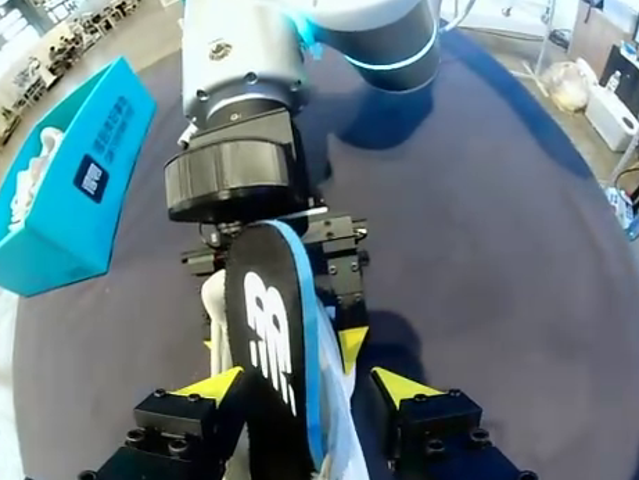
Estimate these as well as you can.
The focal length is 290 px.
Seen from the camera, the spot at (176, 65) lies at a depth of 562 mm.
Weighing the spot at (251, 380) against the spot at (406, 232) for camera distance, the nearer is the spot at (251, 380).
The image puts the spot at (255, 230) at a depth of 115 mm.
